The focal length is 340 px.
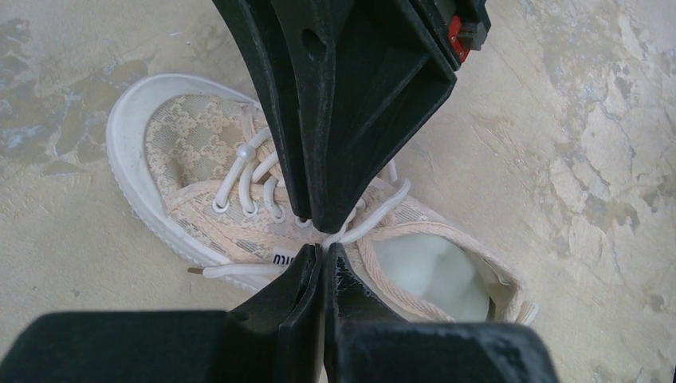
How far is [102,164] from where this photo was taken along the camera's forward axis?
21.7cm

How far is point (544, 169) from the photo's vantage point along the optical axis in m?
0.267

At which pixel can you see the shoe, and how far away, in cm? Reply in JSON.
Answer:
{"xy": [184, 152], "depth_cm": 18.8}

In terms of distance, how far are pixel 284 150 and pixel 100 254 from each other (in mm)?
151

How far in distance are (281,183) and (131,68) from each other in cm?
15.9

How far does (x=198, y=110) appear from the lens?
0.188 m

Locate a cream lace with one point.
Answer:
[375,215]

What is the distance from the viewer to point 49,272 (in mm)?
196

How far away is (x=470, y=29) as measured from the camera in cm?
11.7

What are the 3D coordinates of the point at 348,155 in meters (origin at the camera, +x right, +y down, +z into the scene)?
(0.002, -0.015, 0.126)

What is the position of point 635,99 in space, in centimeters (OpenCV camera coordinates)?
(26.0, -8.5, 30.1)

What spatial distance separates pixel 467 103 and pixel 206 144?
0.650 ft

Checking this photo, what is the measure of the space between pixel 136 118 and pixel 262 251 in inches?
3.77

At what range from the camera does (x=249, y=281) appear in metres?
0.174

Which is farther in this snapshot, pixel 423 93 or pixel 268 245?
pixel 268 245

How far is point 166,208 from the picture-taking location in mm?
172

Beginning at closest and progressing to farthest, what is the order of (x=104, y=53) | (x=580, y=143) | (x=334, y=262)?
(x=334, y=262)
(x=104, y=53)
(x=580, y=143)

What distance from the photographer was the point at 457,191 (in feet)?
0.820

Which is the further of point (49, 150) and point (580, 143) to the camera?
point (580, 143)
